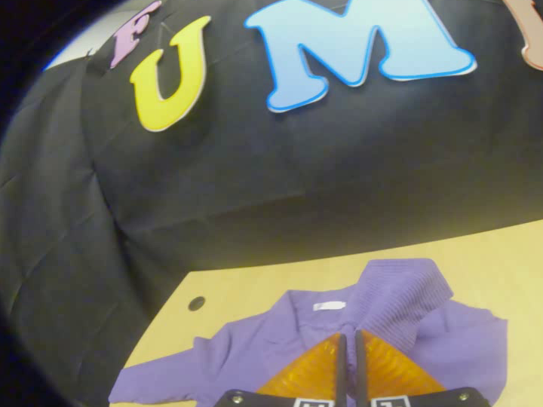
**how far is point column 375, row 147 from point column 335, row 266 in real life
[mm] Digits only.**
283

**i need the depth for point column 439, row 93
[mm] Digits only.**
281

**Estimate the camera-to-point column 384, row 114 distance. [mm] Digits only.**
337

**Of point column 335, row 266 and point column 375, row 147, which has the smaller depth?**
point column 375, row 147

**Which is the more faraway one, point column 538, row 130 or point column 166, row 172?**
point column 166, row 172

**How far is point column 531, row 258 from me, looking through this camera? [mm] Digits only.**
226

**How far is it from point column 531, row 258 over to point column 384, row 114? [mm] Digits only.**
405

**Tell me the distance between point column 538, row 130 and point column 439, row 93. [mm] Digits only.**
232

